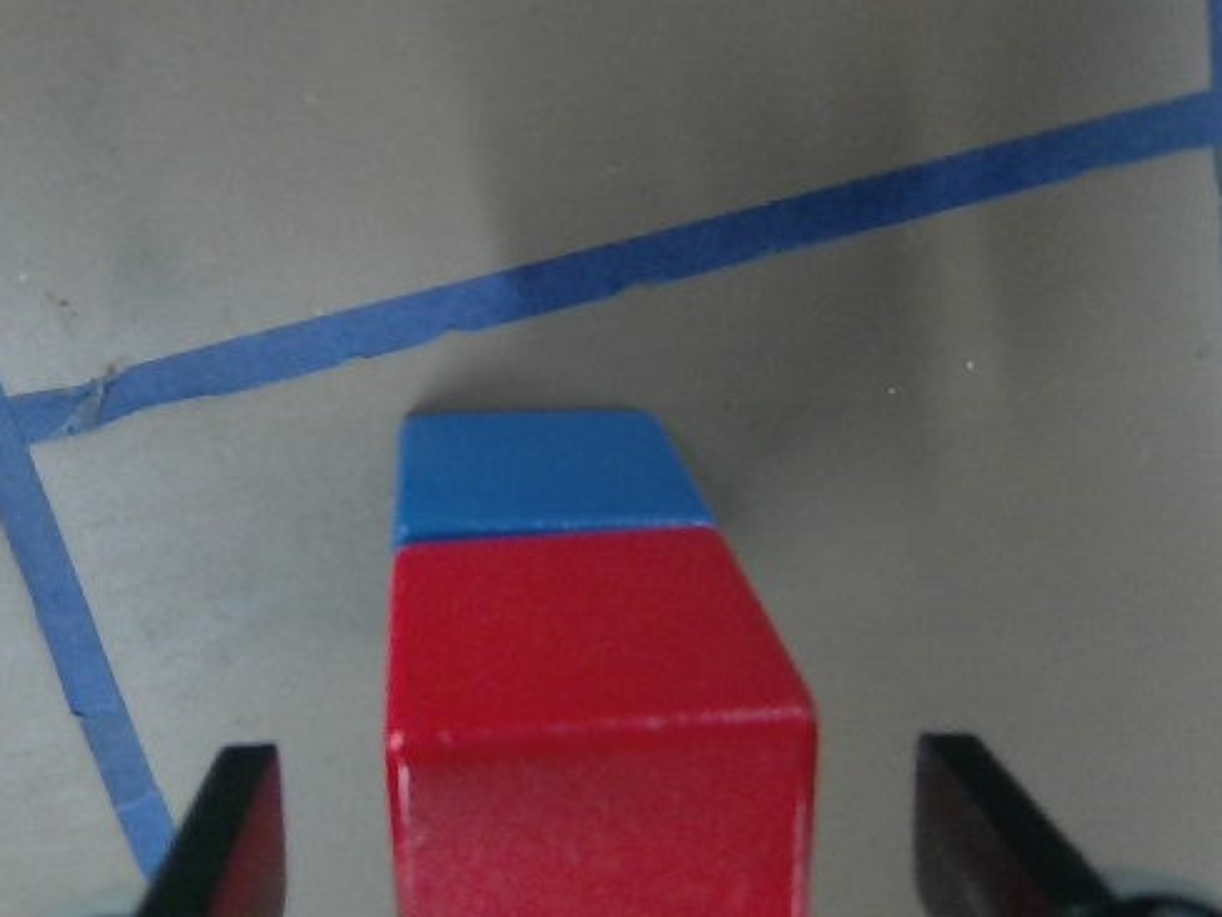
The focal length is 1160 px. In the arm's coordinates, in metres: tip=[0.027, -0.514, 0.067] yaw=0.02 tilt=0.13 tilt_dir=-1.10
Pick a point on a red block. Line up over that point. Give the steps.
Red block: pixel (604, 732)
Going straight down, the gripper lands at: (591, 775)
Offset right in the picture ≈ -0.002 m
Offset up in the picture ≈ 0.023 m
Picture right, in the arm's axes = (cos(yaw), sin(yaw)) = (cos(0.02), sin(0.02)) = (1.000, 0.020)
Picture up, in the arm's axes = (-sin(yaw), cos(yaw)) = (-0.020, 1.000)
Move = offset right × picture right + offset up × picture up = -0.002 × (1.000, 0.020) + 0.023 × (-0.020, 1.000) = (-0.002, 0.023) m
New position = tip + move = (0.027, -0.514) + (-0.002, 0.023) = (0.025, -0.491) m
Length of the move = √((-0.002)² + 0.023²) = 0.023 m
Lined up already (within 0.02 m)? 0.023 ≥ 0.02, so no
